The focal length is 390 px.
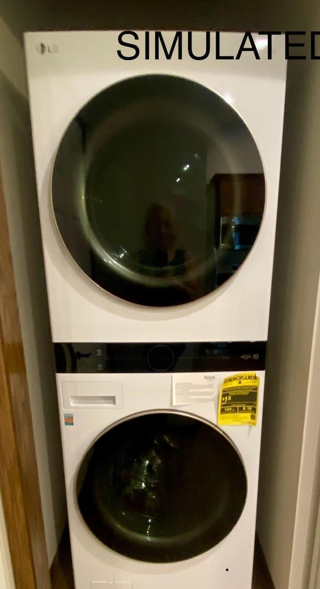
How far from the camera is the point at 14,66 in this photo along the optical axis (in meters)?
1.07

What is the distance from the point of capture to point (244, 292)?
0.94 meters

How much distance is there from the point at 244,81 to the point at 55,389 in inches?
43.1

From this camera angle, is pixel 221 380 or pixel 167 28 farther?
pixel 167 28

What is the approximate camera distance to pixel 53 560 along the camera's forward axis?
4.12 ft

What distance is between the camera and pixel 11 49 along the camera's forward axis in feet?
3.46

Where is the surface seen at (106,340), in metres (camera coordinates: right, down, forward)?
(-0.14, 0.12, 0.97)

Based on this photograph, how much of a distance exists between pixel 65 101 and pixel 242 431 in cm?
91

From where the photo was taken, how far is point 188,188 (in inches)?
35.2

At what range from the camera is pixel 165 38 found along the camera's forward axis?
840mm

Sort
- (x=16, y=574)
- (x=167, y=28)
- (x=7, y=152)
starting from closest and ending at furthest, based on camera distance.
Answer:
(x=16, y=574) → (x=7, y=152) → (x=167, y=28)

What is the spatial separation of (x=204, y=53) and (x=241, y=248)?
42 centimetres

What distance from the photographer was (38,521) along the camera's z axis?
903 millimetres

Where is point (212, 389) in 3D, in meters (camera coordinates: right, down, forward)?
(0.13, 0.25, 0.99)

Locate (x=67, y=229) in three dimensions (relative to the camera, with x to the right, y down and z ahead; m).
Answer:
(-0.21, -0.15, 0.90)

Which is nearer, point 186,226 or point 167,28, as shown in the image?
point 186,226

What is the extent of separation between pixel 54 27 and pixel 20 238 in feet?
2.61

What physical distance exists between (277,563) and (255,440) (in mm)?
443

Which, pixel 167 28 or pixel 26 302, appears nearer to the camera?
pixel 26 302

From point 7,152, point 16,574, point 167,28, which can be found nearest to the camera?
point 16,574

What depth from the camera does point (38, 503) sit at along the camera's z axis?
3.02ft

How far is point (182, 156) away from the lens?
89cm

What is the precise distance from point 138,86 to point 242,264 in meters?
0.45
